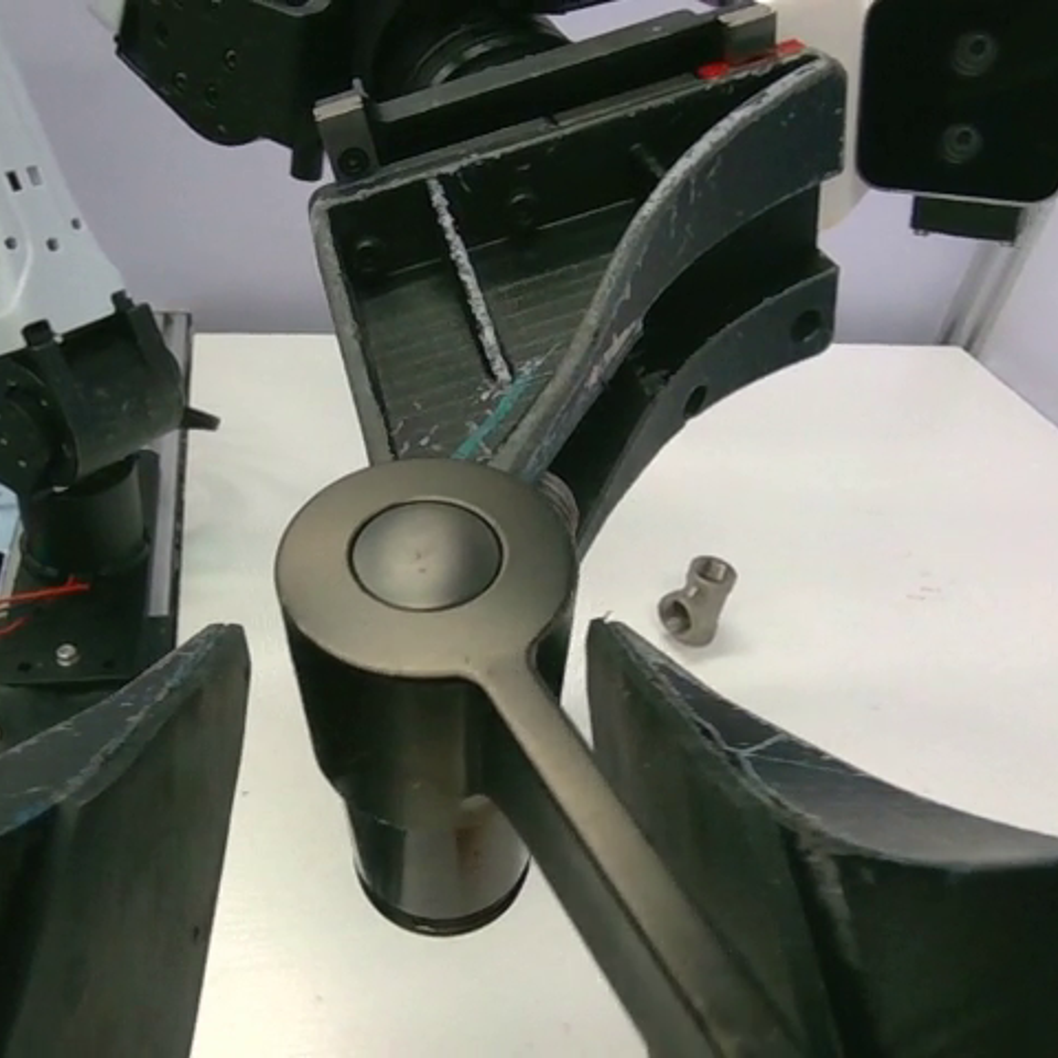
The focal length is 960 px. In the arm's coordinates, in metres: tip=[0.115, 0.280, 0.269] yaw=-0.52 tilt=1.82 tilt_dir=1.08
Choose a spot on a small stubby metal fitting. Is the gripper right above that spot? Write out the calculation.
Small stubby metal fitting: at (693, 605)
Spot straight below the gripper: below the picture
Gap right in the picture ≈ 0.167 m
Gap up in the picture ≈ 0.274 m
Picture right, in the arm's axes = (cos(yaw), sin(yaw)) = (cos(-0.52), sin(-0.52)) = (0.868, -0.497)
Picture up, in the arm's axes = (-sin(yaw), cos(yaw)) = (0.497, 0.868)
Move = gap right · picture right + gap up · picture up = 0.167 · (0.868, -0.497) + 0.274 · (0.497, 0.868) = (0.281, 0.155) m
Goal = tip + move = (0.115, 0.280) + (0.281, 0.155) = (0.396, 0.435) m
Distance to move = √(0.281² + 0.155²) = 0.321 m
Lined up (within 0.02 m)? 0.321 ≥ 0.02, so no
